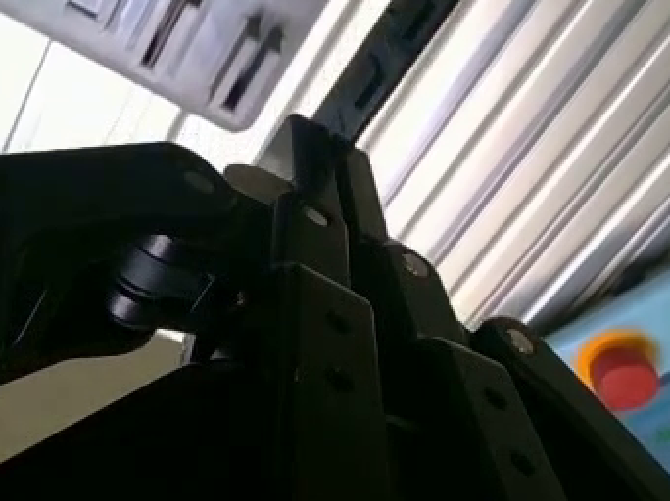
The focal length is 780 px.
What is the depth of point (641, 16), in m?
0.320
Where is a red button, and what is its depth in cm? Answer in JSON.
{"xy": [625, 380], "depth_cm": 34.5}
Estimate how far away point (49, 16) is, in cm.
31.0
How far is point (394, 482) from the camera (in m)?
0.072
